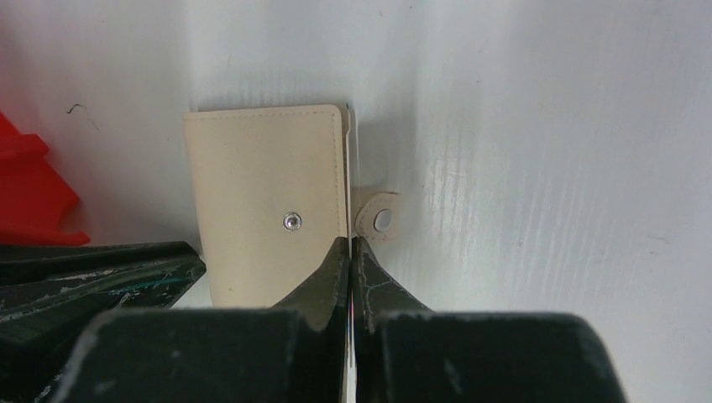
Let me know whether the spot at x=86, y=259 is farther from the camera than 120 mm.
yes
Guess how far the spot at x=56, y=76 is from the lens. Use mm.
178
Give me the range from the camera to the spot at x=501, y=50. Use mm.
153
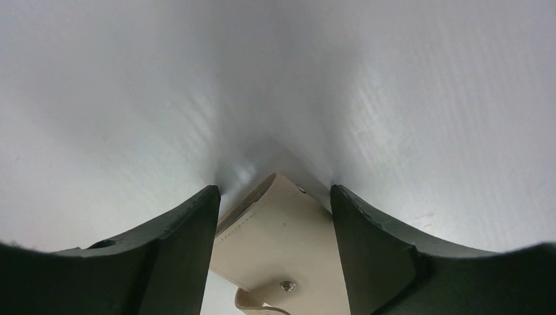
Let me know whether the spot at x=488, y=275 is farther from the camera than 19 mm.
yes
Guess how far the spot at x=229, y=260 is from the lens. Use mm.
168
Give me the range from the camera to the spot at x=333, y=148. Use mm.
143
